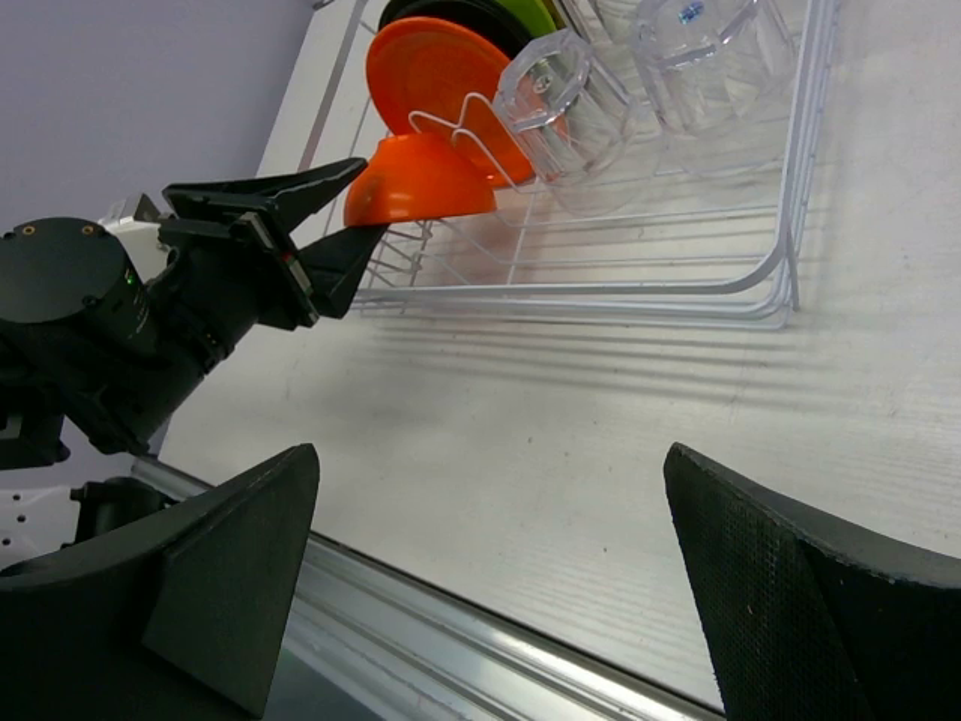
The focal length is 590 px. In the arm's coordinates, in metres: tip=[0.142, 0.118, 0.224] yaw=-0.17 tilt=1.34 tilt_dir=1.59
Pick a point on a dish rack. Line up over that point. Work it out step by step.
Dish rack: at (698, 251)
Where the gripper would land: (743, 528)
Error right in the picture: about 0.000 m
Error up in the picture: about 0.167 m
Picture right, in the arm's axes = (cos(yaw), sin(yaw)) = (cos(-0.17), sin(-0.17)) = (0.986, -0.169)
Picture up, in the arm's axes = (-sin(yaw), cos(yaw)) = (0.169, 0.986)
Move = error right * picture right + error up * picture up = 0.000 * (0.986, -0.169) + 0.167 * (0.169, 0.986) = (0.028, 0.165) m
New position = tip + move = (0.142, 0.118) + (0.028, 0.165) = (0.170, 0.283) m
Distance to move = sqrt(0.028^2 + 0.165^2) = 0.167 m
Lined up already (within 0.02 m)? 0.167 >= 0.02, so no
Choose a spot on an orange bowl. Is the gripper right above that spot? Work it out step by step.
Orange bowl: at (418, 179)
Where the gripper would land: (743, 528)
Error right in the picture: about -0.139 m
Error up in the picture: about 0.224 m
Picture right, in the arm's axes = (cos(yaw), sin(yaw)) = (cos(-0.17), sin(-0.17)) = (0.986, -0.169)
Picture up, in the arm's axes = (-sin(yaw), cos(yaw)) = (0.169, 0.986)
Move = error right * picture right + error up * picture up = -0.139 * (0.986, -0.169) + 0.224 * (0.169, 0.986) = (-0.099, 0.244) m
New position = tip + move = (0.142, 0.118) + (-0.099, 0.244) = (0.043, 0.362) m
Distance to move = sqrt((-0.099)^2 + 0.244^2) = 0.263 m
Lined up (within 0.02 m)? 0.263 >= 0.02, so no
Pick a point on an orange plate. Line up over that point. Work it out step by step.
Orange plate: at (425, 60)
Where the gripper would land: (743, 528)
Error right in the picture: about -0.130 m
Error up in the picture: about 0.320 m
Picture right, in the arm's axes = (cos(yaw), sin(yaw)) = (cos(-0.17), sin(-0.17)) = (0.986, -0.169)
Picture up, in the arm's axes = (-sin(yaw), cos(yaw)) = (0.169, 0.986)
Move = error right * picture right + error up * picture up = -0.130 * (0.986, -0.169) + 0.320 * (0.169, 0.986) = (-0.074, 0.337) m
New position = tip + move = (0.142, 0.118) + (-0.074, 0.337) = (0.068, 0.455) m
Distance to move = sqrt((-0.074)^2 + 0.337^2) = 0.345 m
Lined up already (within 0.02 m)? 0.345 >= 0.02, so no
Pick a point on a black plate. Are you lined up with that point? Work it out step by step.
Black plate: at (505, 38)
Where the gripper would land: (743, 528)
Error right in the picture: about -0.071 m
Error up in the picture: about 0.309 m
Picture right, in the arm's axes = (cos(yaw), sin(yaw)) = (cos(-0.17), sin(-0.17)) = (0.986, -0.169)
Picture up, in the arm's axes = (-sin(yaw), cos(yaw)) = (0.169, 0.986)
Move = error right * picture right + error up * picture up = -0.071 * (0.986, -0.169) + 0.309 * (0.169, 0.986) = (-0.018, 0.317) m
New position = tip + move = (0.142, 0.118) + (-0.018, 0.317) = (0.124, 0.435) m
Distance to move = sqrt((-0.018)^2 + 0.317^2) = 0.318 m
Lined up (within 0.02 m)? 0.318 >= 0.02, so no
